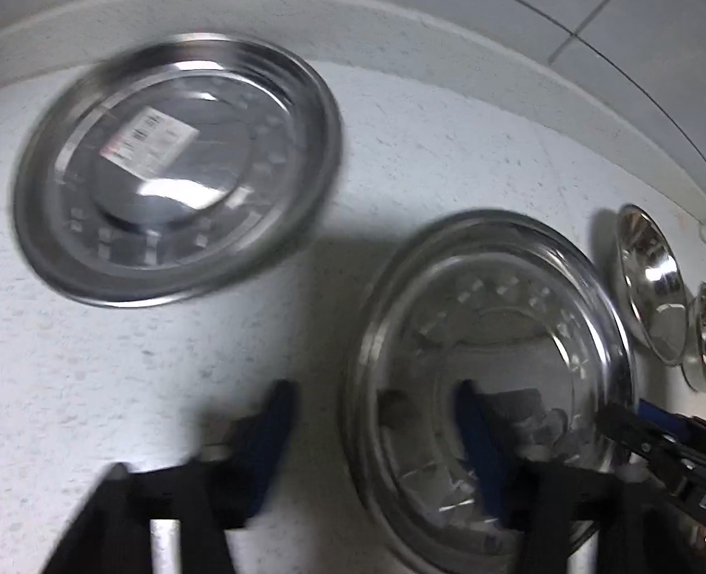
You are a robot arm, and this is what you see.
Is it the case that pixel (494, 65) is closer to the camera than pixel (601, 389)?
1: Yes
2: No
2: No
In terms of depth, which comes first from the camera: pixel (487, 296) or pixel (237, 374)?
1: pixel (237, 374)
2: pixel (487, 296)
1: pixel (237, 374)
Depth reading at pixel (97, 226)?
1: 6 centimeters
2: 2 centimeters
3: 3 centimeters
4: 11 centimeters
4: 11 centimeters
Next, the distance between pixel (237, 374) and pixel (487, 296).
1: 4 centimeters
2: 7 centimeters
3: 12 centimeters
3: 12 centimeters
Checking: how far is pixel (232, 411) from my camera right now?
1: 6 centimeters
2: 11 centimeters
2: 11 centimeters
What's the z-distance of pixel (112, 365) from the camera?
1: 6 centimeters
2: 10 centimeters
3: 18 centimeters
2: 10 centimeters
